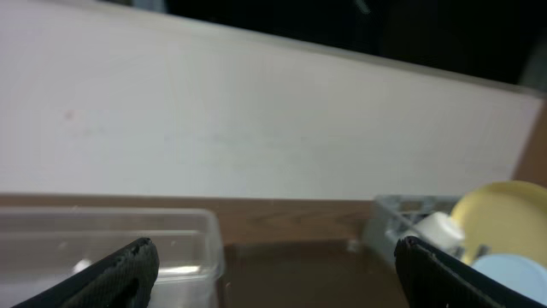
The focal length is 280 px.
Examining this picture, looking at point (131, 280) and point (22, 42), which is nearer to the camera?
point (131, 280)

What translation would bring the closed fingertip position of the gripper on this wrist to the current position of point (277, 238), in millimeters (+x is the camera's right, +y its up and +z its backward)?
(4, -127, -439)

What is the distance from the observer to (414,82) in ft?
2.313

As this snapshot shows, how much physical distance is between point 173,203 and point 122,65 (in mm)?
293

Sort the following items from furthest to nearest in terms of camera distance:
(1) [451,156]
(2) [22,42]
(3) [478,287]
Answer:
(1) [451,156] > (2) [22,42] > (3) [478,287]

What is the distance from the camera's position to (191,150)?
0.603m

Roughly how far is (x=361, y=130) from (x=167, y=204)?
493 mm

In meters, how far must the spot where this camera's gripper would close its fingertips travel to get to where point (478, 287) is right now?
0.057

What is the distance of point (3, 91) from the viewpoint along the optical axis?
1.582 ft

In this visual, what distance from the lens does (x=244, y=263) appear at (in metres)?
0.450

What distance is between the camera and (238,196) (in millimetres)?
669

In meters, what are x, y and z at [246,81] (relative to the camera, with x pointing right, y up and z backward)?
(-0.062, 0.155, -0.590)

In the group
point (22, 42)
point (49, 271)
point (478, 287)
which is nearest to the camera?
point (478, 287)

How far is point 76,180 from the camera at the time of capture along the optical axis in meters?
0.558

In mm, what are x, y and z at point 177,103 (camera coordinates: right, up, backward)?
(-200, 105, -565)

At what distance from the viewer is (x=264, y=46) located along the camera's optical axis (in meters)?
0.578

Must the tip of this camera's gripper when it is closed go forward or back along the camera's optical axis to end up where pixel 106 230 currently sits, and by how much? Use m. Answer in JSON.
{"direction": "forward", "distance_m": 0.262}

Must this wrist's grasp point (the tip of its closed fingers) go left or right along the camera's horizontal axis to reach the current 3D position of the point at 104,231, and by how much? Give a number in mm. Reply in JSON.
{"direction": "left", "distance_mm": 221}

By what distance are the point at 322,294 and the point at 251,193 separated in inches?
12.41

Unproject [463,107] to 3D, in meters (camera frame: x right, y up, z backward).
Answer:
(0.530, 0.133, -0.775)

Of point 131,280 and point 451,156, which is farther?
point 451,156

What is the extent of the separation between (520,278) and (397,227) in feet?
0.565

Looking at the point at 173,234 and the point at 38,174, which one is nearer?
the point at 173,234

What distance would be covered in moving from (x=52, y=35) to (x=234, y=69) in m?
0.319

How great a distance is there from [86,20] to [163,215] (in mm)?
382

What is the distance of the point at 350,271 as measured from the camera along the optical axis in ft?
1.549

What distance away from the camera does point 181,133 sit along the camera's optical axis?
0.587 m
